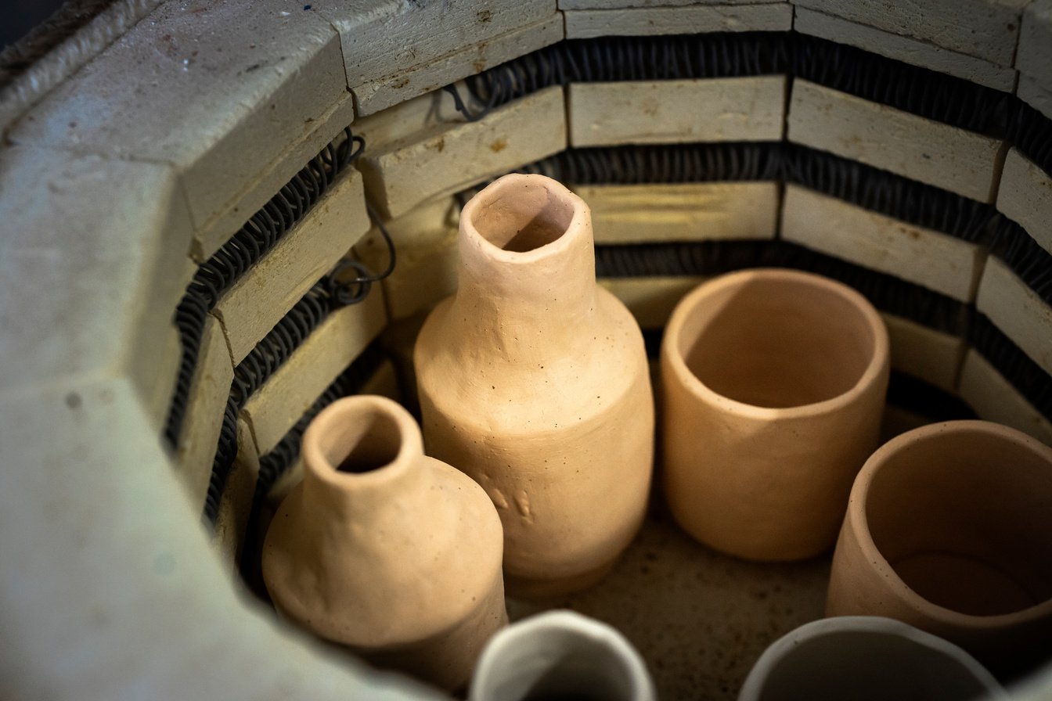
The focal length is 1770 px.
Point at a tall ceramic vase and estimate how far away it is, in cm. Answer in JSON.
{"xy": [540, 386], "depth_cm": 80.7}
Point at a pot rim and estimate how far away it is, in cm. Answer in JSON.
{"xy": [776, 413], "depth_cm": 84.1}
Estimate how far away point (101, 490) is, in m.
0.65
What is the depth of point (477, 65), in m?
0.84
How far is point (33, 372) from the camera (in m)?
0.66
